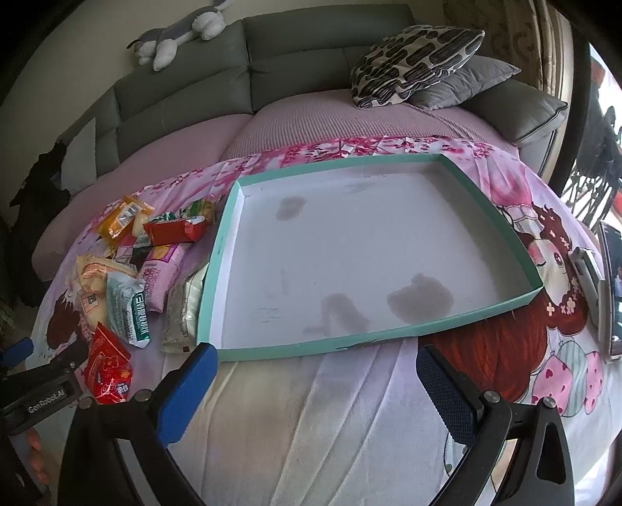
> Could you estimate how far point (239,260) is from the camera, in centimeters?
Looks like 23.9 centimeters.
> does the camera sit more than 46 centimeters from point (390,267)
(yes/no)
No
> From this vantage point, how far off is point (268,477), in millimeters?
The camera is 118 millimeters from point (268,477).
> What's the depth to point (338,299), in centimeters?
Point (338,299) sits about 19.6 centimeters away.
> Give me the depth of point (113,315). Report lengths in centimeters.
About 17.8 centimeters from the camera.
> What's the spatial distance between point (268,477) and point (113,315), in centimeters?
Looks like 21.0 centimeters.
